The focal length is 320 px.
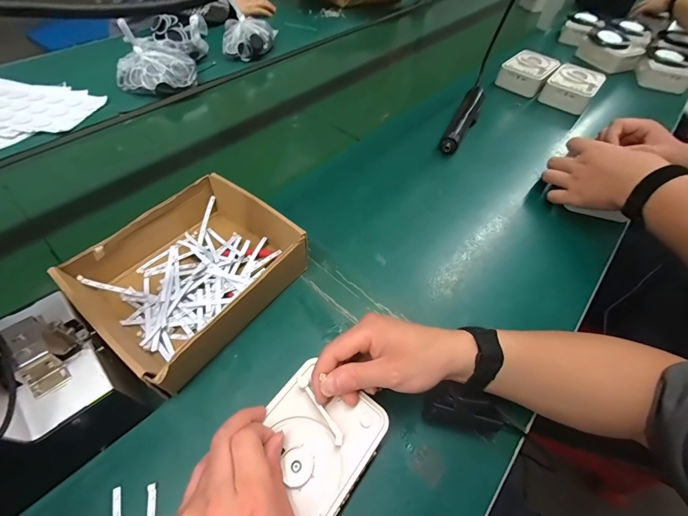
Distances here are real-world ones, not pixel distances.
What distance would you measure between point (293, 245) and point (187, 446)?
0.22 meters

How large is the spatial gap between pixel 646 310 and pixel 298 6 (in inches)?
48.74

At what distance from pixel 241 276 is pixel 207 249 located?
6.6 cm

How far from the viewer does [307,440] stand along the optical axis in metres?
0.28

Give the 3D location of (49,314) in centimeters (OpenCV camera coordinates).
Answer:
(-26.4, 5.1, 29.0)

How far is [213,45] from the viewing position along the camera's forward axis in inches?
33.18

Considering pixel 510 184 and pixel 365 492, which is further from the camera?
pixel 510 184

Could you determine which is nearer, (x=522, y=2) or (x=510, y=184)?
(x=510, y=184)

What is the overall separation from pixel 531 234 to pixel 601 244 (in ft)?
0.34

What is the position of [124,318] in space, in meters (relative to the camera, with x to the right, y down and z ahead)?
(-0.253, 0.070, 0.372)

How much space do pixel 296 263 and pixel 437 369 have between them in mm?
225

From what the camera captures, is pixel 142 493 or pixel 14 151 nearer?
pixel 142 493

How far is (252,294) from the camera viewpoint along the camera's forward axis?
1.287 ft

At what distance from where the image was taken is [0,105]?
0.64m

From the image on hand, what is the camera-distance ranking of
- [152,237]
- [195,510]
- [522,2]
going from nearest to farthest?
[195,510], [152,237], [522,2]

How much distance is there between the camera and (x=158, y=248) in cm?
42.6

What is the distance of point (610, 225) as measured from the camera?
50.4 cm

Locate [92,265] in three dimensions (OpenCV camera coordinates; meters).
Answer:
(-0.284, 0.008, 0.366)

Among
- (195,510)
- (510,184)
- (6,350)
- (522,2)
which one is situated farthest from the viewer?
(522,2)

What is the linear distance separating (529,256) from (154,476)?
0.53m

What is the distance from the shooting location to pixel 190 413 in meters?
0.32

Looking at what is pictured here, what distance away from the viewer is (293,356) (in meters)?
0.36

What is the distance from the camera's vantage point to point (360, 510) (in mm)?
280
